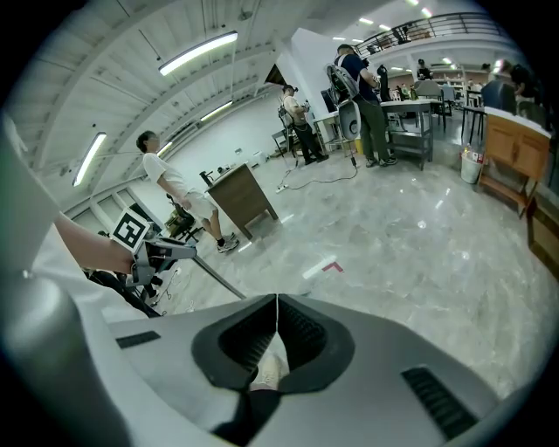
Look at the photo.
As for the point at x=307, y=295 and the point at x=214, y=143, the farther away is the point at x=214, y=143.
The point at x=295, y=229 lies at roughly 133 centimetres from the camera.
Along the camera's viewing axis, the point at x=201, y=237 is 245 centimetres out.
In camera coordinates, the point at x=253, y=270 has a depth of 119 centimetres.
